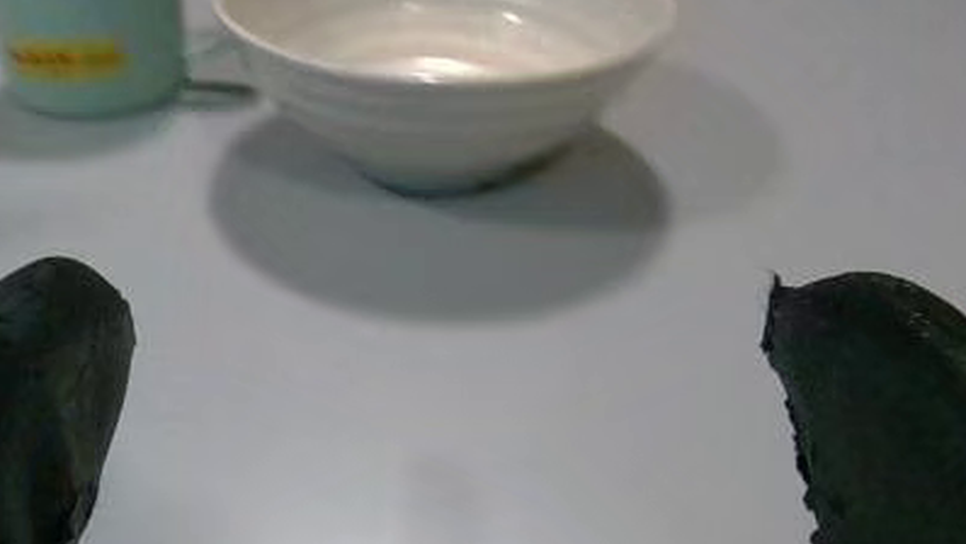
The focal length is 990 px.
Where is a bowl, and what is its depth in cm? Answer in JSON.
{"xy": [442, 44], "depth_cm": 41.0}
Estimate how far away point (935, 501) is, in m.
0.073
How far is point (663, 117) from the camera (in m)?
0.407
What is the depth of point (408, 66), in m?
0.409
